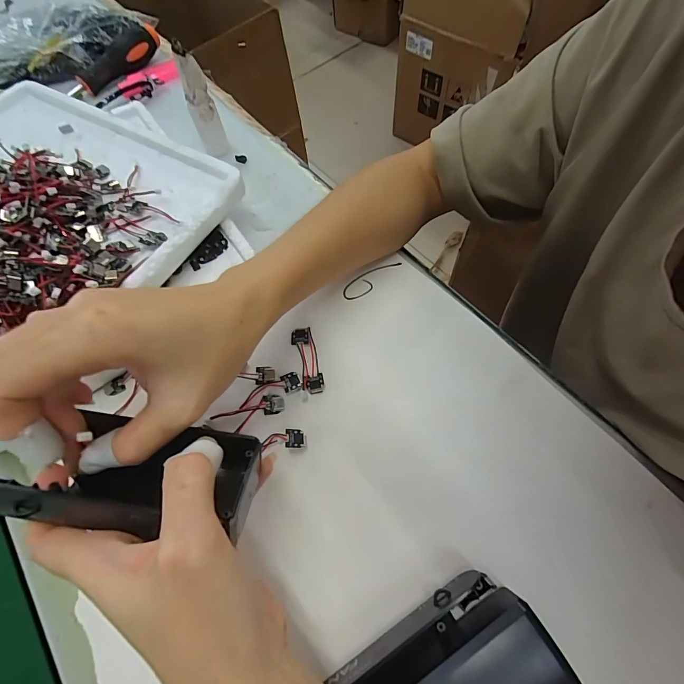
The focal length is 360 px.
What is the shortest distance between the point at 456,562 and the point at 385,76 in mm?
1759

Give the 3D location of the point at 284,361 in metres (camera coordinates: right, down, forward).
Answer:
(-0.040, 0.014, 0.254)

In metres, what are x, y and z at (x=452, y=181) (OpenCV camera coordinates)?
(0.083, -0.120, 0.271)

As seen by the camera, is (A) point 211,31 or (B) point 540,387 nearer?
(B) point 540,387

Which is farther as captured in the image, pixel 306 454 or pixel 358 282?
pixel 358 282

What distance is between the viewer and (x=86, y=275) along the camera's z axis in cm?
22.9

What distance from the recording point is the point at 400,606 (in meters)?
0.19

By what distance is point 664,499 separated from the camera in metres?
0.21

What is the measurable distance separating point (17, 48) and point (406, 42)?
106.2 cm

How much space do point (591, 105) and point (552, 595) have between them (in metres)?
0.26

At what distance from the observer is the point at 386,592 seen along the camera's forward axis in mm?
196

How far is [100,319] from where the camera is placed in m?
0.14

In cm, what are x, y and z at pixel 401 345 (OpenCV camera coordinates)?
(4.3, 0.2, 25.7)

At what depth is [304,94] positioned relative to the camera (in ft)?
4.78

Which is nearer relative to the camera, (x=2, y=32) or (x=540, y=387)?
(x=540, y=387)

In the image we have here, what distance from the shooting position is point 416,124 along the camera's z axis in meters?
1.27

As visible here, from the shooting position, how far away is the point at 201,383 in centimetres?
16.2

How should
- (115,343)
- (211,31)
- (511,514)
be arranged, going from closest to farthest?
(115,343) < (511,514) < (211,31)

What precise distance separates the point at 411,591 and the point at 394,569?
1.4 centimetres

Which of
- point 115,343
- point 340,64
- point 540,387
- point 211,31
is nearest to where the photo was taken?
point 115,343

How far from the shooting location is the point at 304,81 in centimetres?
149.3

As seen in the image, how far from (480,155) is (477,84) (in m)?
1.09

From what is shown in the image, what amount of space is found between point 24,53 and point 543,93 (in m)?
0.56
